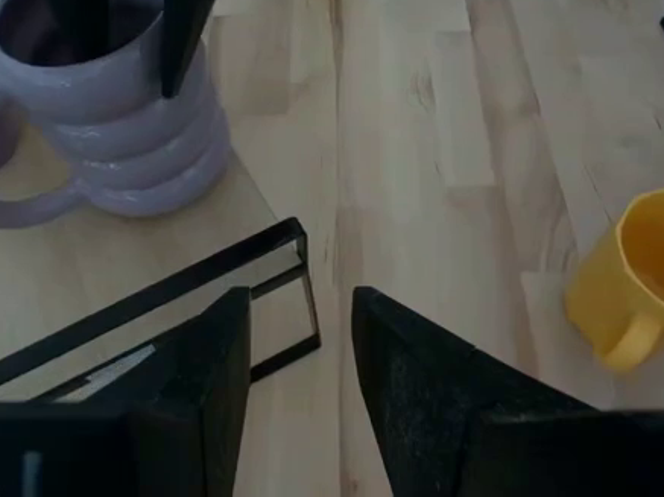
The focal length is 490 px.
<question>Would the NumPy slice img[:, :img.shape[1] // 2] include the lavender mug at [142, 142]?
(A) no
(B) yes</question>
<answer>(B) yes</answer>
<question>For someone standing across from the camera and looking straight back at it, is the orange mug at [637, 283] to the right or left of the lavender mug at [142, 142]?
(A) right
(B) left</question>
<answer>(B) left</answer>
<question>Where would you grab the orange mug at [637, 283], its left or right side, to pull it out toward the nearest side edge of the image?
(A) right
(B) left</question>
<answer>(A) right</answer>
